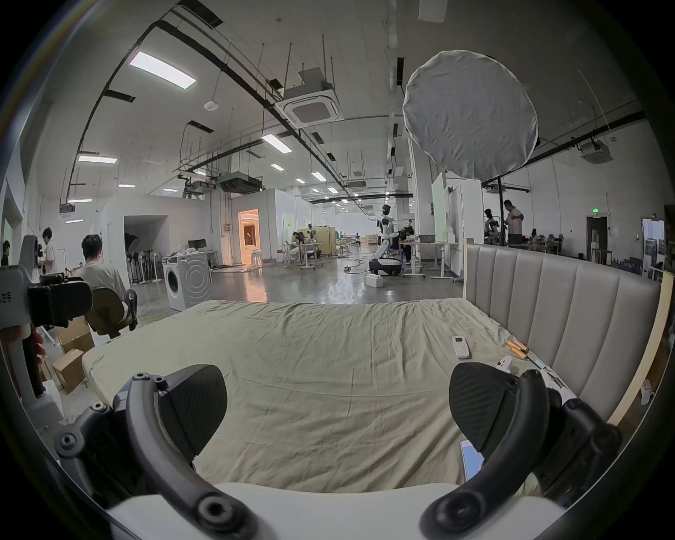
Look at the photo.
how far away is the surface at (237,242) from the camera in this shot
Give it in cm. The depth is 753.1 centimetres.
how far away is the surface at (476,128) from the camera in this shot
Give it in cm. The depth is 75.3 centimetres.
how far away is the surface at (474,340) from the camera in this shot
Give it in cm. The depth is 63.7 centimetres.
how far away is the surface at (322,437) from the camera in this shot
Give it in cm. The depth is 34.0 centimetres.
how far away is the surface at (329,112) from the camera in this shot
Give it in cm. The depth is 292.6 centimetres.
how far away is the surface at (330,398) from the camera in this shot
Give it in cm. The depth is 46.8 centimetres.
